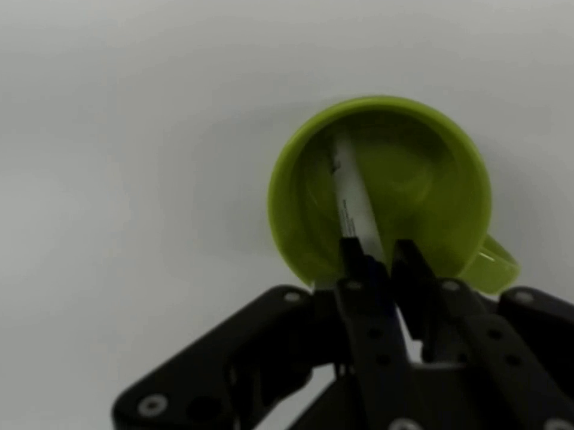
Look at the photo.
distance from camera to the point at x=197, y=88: 26.0 cm
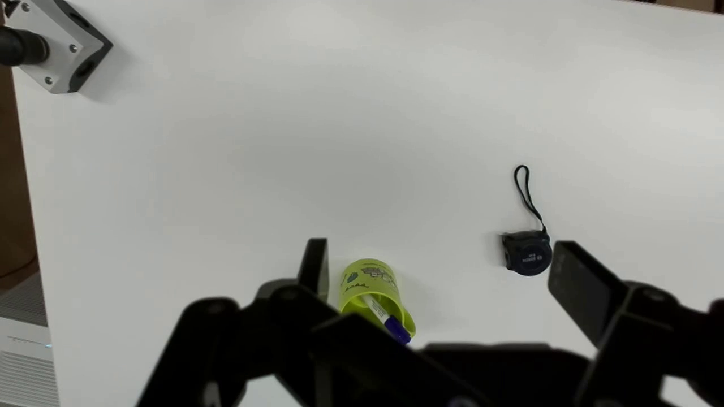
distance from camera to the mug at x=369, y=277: 55.7 cm
